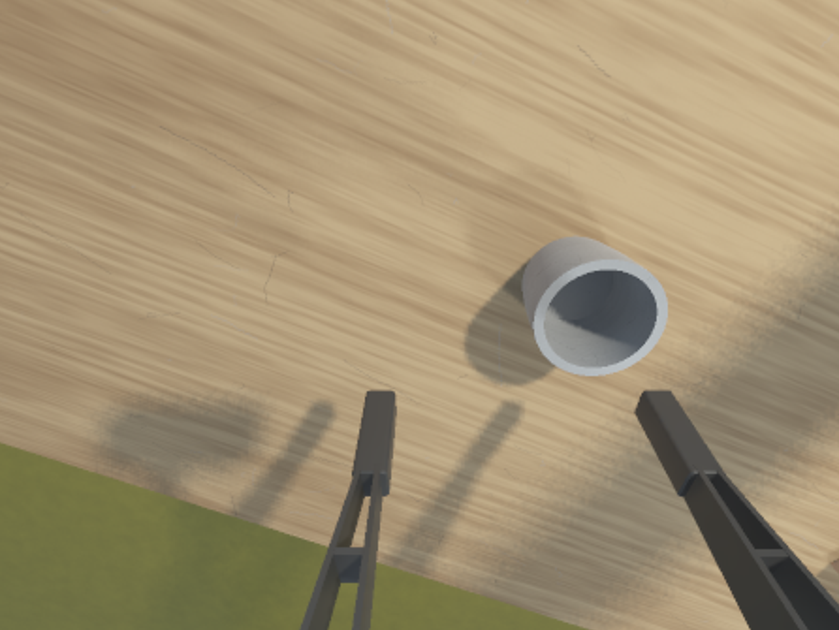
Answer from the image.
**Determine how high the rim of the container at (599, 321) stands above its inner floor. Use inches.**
1.4

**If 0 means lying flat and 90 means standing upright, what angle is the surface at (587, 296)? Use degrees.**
0

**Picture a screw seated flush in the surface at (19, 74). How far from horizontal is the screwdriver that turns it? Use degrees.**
90

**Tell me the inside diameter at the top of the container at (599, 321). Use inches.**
1.6

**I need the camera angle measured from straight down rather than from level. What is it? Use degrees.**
27

